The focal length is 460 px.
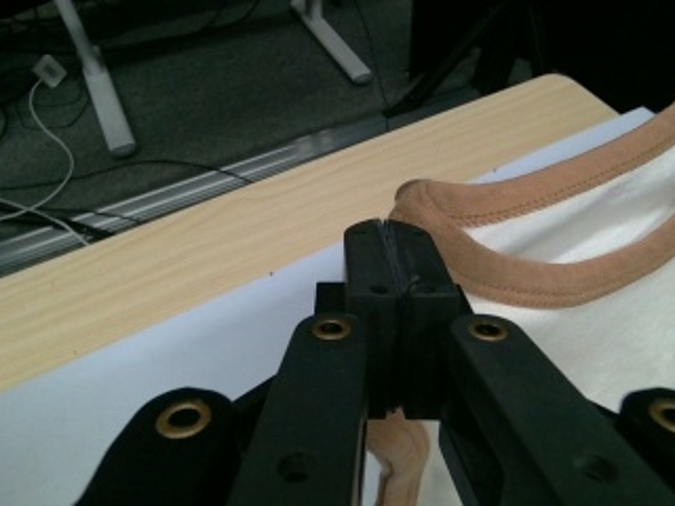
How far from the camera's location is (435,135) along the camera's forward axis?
0.430 metres

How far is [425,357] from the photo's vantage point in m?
0.082

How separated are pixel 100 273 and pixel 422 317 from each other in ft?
1.040

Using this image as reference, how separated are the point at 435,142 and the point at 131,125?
1141 mm

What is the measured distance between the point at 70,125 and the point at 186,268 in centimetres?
120.7

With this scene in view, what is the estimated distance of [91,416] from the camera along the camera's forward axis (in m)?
0.260

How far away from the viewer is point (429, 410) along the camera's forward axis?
8.4cm

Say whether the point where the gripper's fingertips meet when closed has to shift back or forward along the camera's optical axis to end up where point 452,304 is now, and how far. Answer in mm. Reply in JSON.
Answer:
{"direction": "back", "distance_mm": 32}

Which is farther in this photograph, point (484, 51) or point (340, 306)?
point (484, 51)

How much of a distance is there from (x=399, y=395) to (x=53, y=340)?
0.980 feet

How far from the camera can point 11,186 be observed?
117.0 cm

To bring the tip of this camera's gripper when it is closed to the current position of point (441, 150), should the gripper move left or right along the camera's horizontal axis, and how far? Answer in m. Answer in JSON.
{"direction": "right", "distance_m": 0.083}

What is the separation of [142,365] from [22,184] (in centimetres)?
115.3

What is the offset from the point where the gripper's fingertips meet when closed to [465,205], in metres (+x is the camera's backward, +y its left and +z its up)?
(0.000, -0.018, 0.018)

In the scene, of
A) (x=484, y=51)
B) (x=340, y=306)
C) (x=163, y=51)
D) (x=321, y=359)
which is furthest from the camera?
(x=163, y=51)

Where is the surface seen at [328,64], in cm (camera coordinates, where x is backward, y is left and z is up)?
(-149.9, 3.0, 62.1)

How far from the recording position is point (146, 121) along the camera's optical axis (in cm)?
131.8

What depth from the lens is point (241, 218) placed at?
369 mm

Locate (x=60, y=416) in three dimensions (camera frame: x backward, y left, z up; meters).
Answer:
(-0.260, 0.156, -0.092)

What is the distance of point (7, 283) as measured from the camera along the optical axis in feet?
1.081

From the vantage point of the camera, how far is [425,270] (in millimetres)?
87

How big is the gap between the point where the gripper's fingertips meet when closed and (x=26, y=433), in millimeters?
251

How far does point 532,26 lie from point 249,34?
91.7 centimetres

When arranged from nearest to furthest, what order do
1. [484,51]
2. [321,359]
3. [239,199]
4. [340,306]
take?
[321,359]
[340,306]
[239,199]
[484,51]

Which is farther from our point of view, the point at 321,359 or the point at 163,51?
the point at 163,51

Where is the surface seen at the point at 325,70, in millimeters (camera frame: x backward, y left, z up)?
(-1484, 37, 594)

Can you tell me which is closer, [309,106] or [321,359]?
[321,359]
